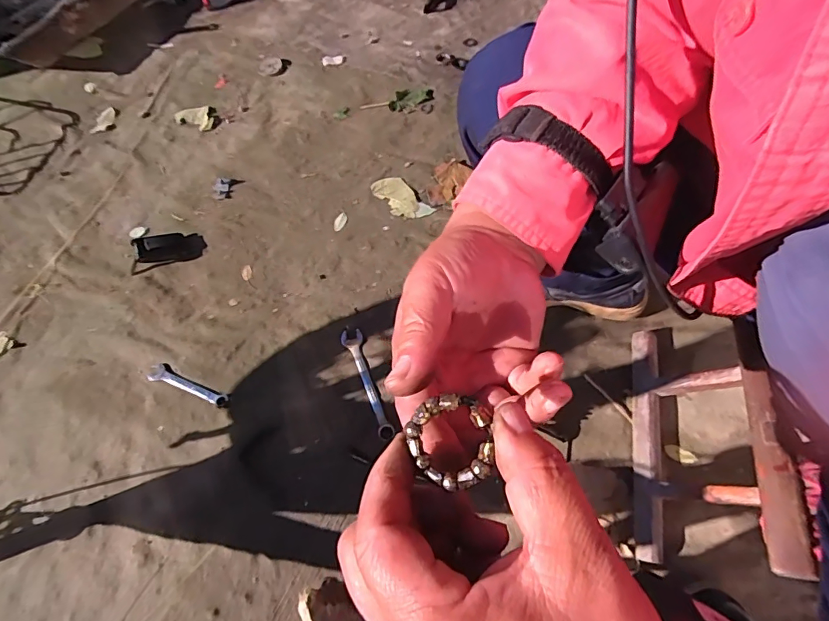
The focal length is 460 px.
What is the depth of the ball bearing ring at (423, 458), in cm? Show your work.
Opposite edges: (449, 394), (449, 492)
True span across the view: about 3.9 cm
Span in pixels = 492 - 394 = 98 px
Depth = focal length * true span / span in pixels = 460 * 3.9 / 98 = 18.3 cm
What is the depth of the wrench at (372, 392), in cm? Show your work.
Opposite edges: (347, 327), (393, 438)
True span across the view: about 19.0 cm
Span in pixels = sqrt((393 - 347)^2 + (438 - 327)^2) = 120 px
Depth = focal length * true span / span in pixels = 460 * 19.0 / 120 = 72.8 cm
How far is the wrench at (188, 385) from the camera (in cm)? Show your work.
Opposite edges: (150, 369), (229, 400)
True span across the view: about 13.8 cm
Span in pixels = sqrt((229 - 150)^2 + (400 - 369)^2) = 85 px
Depth = focal length * true span / span in pixels = 460 * 13.8 / 85 = 74.7 cm
